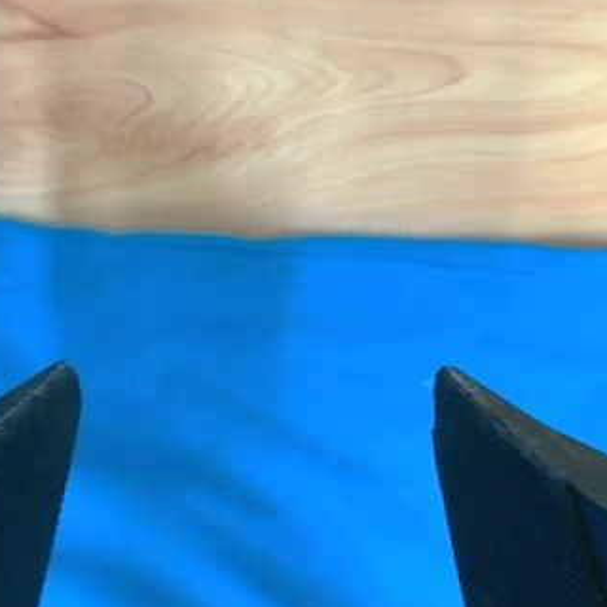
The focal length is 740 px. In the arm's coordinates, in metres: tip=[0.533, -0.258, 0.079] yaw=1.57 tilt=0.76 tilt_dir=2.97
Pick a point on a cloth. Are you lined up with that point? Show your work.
Cloth: pixel (253, 581)
Where the gripper would land if lowered vertically: (219, 336)
Gap right in the image: about 0.011 m
Gap up in the image: about -0.076 m
Image right, in the arm's axes = (cos(yaw), sin(yaw)) = (cos(1.57), sin(1.57)) = (0.001, 1.000)
Image up, in the arm's axes = (-sin(yaw), cos(yaw)) = (-1.000, 0.001)
Move = gap right * image right + gap up * image up = 0.011 * (0.001, 1.000) + (-0.076) * (-1.000, 0.001) = (0.076, 0.011) m
Goal = tip + move = (0.533, -0.258) + (0.076, 0.011) = (0.609, -0.247) m
Length of the move = sqrt(0.076^2 + 0.011^2) = 0.077 m
Lined up (within 0.02 m)? 0.077 >= 0.02, so no
